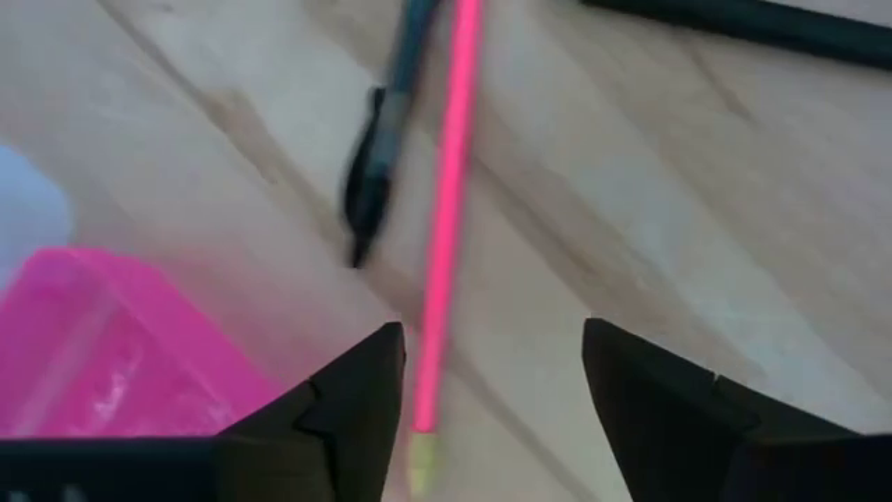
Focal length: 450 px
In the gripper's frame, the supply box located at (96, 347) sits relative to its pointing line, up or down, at 28mm down.
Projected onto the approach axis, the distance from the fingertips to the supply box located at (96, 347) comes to 39mm.
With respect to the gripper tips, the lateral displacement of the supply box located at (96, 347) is 133mm to the left.
